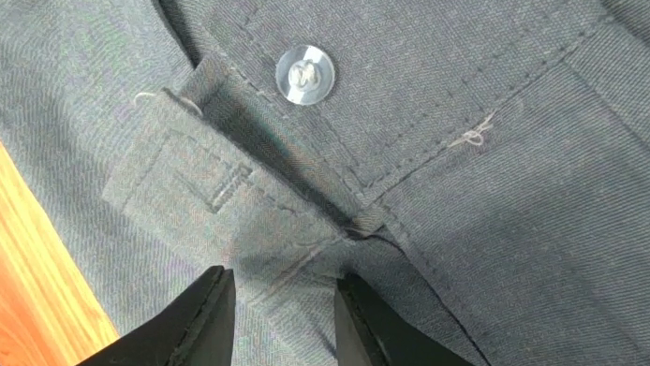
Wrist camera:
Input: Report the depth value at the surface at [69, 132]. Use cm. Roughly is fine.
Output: 18 centimetres
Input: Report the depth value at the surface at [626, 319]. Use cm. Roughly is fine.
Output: 12 centimetres
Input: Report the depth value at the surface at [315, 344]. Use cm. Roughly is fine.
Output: 15 centimetres
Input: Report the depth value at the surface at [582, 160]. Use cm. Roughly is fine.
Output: 11 centimetres
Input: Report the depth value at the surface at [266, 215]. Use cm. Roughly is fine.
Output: 14 centimetres
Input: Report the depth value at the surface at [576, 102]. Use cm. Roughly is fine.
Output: 11 centimetres
